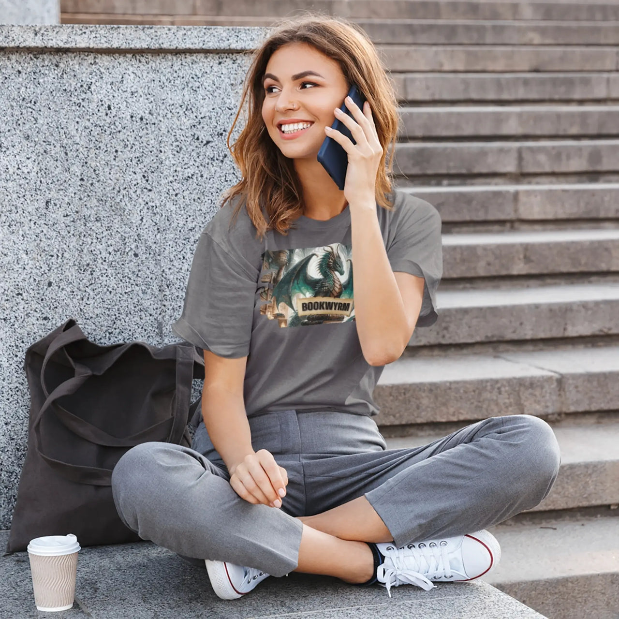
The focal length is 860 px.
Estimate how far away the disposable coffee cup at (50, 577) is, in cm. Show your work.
Opposite edges: (53, 535), (53, 611)
True span ~ 18.1 cm
Span in the image = 611 - 535 = 76 px
Depth = focal length * true span / span in the image = 860 * 18.1 / 76 = 204.8 cm
